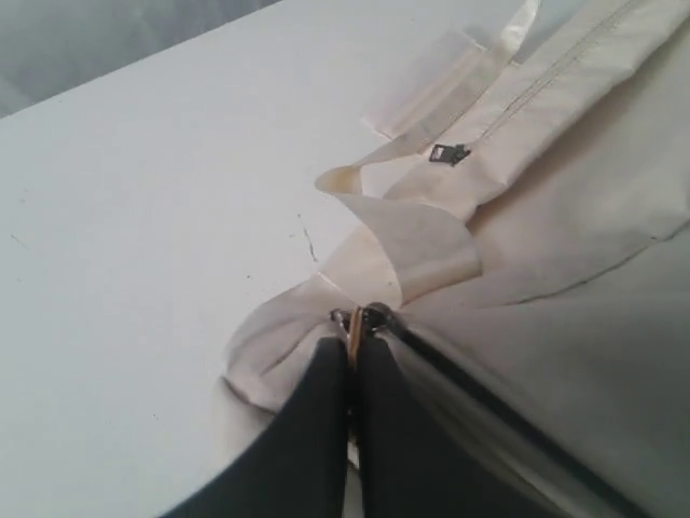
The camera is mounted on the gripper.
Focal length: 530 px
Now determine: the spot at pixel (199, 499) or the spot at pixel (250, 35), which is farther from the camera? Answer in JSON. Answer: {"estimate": "spot at pixel (250, 35)"}
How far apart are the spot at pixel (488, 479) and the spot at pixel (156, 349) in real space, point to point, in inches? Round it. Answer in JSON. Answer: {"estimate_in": 14}
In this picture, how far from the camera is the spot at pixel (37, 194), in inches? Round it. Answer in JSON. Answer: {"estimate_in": 19}
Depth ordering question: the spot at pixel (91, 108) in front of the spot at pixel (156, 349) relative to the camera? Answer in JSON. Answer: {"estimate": false}
